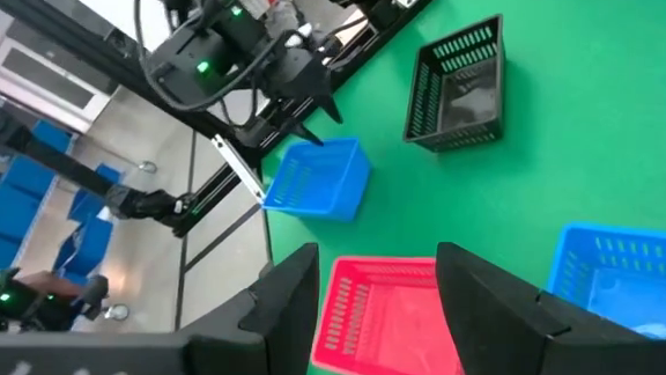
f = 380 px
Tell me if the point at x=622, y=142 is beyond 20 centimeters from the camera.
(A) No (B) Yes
(B)
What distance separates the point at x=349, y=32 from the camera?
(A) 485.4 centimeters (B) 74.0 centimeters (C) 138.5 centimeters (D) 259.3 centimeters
(B)
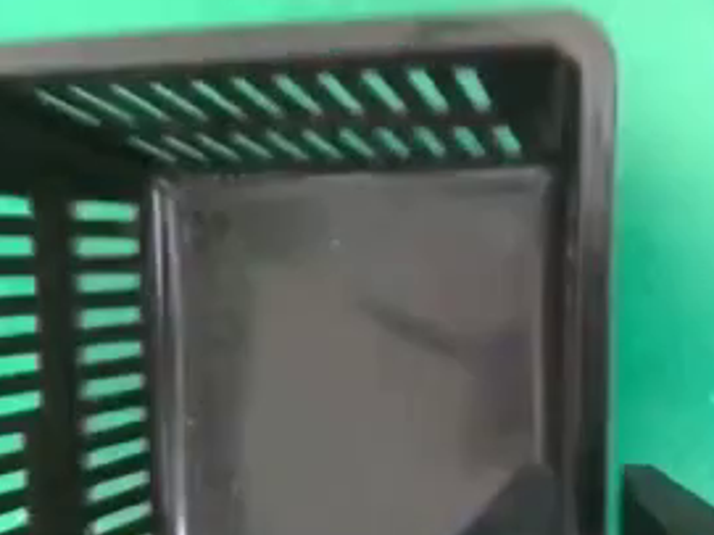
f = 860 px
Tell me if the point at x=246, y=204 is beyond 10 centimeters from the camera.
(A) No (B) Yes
(B)
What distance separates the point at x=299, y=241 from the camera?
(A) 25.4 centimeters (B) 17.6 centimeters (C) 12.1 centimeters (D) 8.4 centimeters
(B)
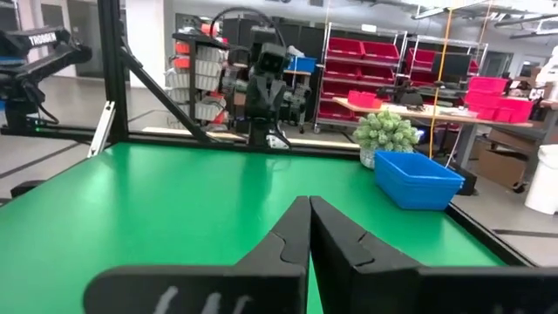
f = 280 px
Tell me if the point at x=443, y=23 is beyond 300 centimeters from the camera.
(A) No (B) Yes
(B)
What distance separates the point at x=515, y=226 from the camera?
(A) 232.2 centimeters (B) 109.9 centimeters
(A)
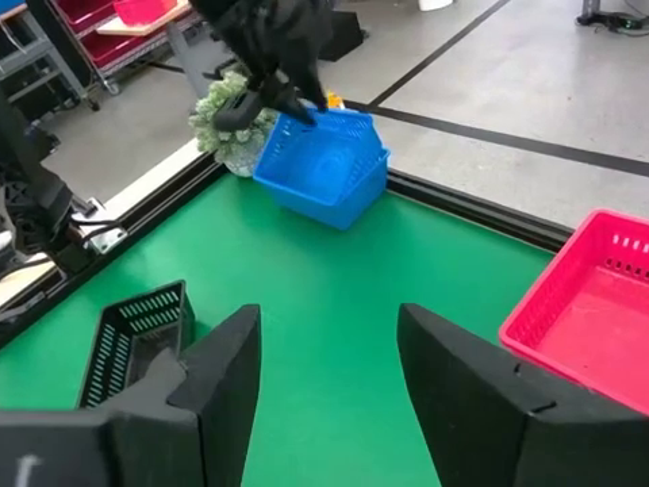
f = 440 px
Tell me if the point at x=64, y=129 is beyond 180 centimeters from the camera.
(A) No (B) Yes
(B)
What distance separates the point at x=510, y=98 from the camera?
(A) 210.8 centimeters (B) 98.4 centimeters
(A)
